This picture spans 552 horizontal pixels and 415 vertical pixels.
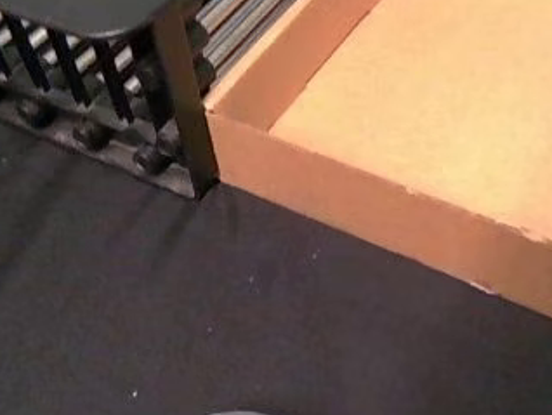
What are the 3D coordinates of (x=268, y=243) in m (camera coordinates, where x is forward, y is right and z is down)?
(0.264, -0.003, 0.014)

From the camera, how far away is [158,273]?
0.855ft

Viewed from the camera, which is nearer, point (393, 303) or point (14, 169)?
point (393, 303)

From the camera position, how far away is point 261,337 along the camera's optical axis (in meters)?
0.237

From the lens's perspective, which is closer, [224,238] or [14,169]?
[224,238]

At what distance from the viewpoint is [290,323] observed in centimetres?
23.9

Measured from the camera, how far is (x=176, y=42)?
0.232 m

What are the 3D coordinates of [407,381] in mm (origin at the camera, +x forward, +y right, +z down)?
(220, 43, 58)

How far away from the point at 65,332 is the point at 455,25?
0.233 meters

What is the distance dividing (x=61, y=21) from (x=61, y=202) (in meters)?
0.094

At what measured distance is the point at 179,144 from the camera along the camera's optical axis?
0.866 ft

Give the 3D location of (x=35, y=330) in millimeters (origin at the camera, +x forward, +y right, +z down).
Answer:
(249, -86, 45)

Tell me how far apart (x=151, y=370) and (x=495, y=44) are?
8.72 inches

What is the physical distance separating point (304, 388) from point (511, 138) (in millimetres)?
143

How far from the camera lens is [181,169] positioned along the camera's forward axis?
0.944 feet

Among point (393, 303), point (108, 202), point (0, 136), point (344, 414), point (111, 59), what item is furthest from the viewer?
point (0, 136)

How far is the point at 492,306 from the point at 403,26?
0.544ft

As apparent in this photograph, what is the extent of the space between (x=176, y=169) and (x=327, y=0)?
10.1 cm

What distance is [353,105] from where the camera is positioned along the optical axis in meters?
0.310

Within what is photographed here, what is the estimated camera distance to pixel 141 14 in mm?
215

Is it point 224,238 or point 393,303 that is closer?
point 393,303

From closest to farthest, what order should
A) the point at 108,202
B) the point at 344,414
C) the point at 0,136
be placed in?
1. the point at 344,414
2. the point at 108,202
3. the point at 0,136

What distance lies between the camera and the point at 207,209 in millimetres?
279
